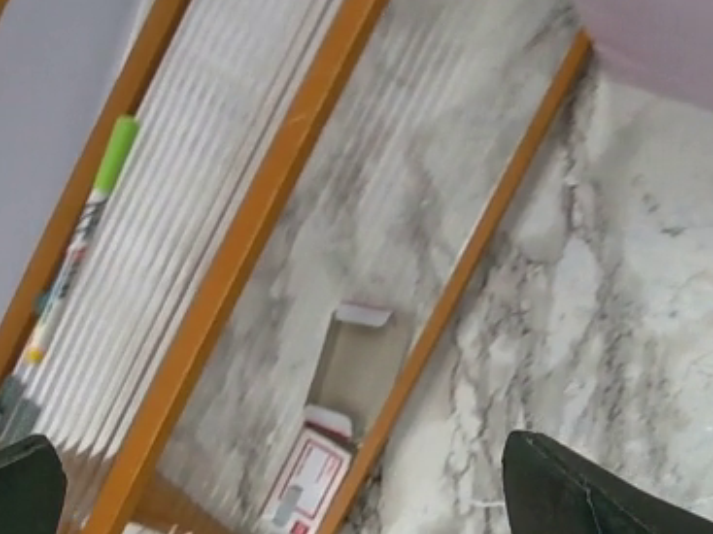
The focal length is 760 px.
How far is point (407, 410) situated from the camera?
1.516ft

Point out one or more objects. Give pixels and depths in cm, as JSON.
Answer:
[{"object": "white card", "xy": [315, 470], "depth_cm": 45.4}]

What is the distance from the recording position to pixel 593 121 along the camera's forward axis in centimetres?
46.0

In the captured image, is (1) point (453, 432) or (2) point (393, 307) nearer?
(1) point (453, 432)

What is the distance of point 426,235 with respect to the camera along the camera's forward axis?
0.490 meters

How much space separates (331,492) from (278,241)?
186 mm

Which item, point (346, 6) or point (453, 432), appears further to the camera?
point (453, 432)

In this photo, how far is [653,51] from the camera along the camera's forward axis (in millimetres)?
395

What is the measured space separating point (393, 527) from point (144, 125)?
274 millimetres

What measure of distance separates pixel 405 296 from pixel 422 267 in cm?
2.1

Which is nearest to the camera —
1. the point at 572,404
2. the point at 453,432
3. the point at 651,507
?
the point at 651,507

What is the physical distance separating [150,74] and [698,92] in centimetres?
28.8

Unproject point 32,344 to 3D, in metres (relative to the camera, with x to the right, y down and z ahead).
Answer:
(-0.174, 0.041, 0.397)

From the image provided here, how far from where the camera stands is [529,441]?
13.5 centimetres

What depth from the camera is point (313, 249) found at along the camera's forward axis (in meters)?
0.528

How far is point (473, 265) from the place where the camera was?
0.446 meters

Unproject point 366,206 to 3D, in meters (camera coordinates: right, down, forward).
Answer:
(0.006, -0.039, 0.518)

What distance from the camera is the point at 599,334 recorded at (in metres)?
0.422
